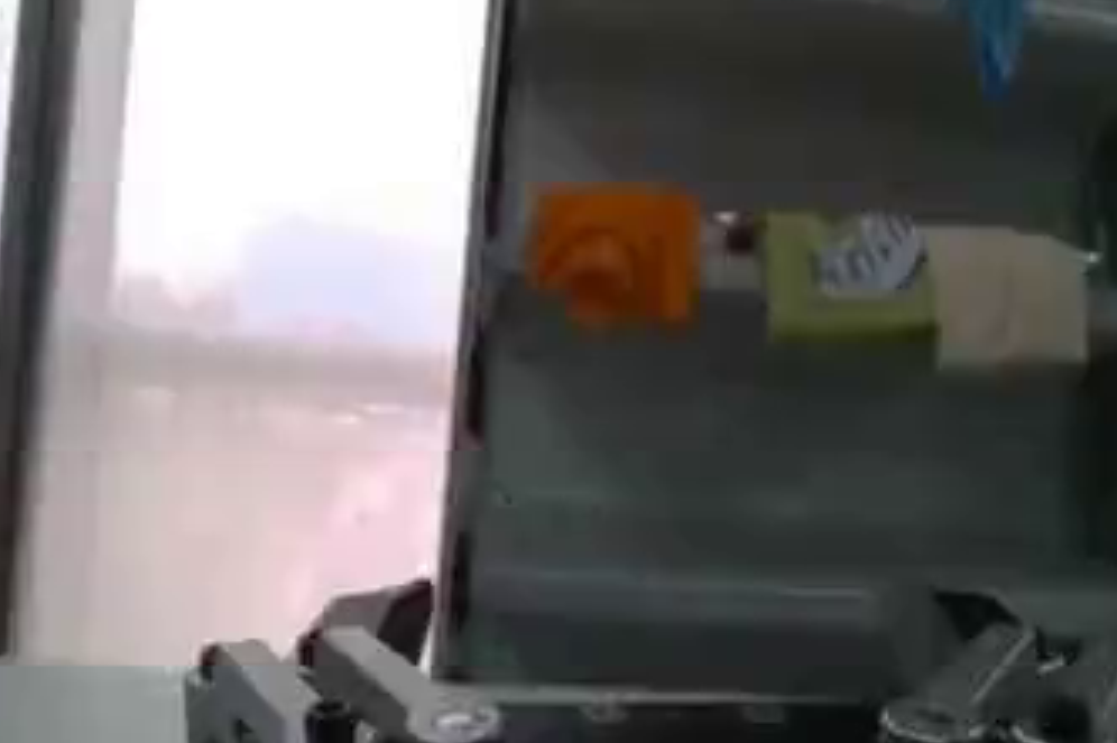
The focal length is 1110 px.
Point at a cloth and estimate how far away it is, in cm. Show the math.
Position in the image: (1007, 274)
Edges: (1005, 230), (1005, 368)
Size in the image = 368 − 230 = 138 px
Real size ≈ 15.8 cm
Distance from the camera = focal length × real size ÷ size in the image = 1110 × 15.8 ÷ 138 = 127.1 cm
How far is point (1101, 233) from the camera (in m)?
1.659
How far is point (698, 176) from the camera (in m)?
1.613
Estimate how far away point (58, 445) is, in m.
1.713
